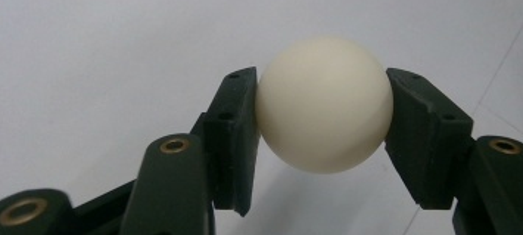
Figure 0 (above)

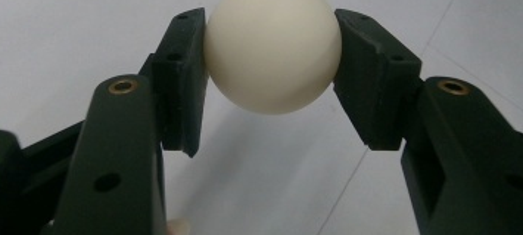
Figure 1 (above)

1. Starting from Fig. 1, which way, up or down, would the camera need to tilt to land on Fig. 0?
Up.
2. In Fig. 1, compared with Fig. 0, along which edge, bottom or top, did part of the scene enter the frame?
Bottom.
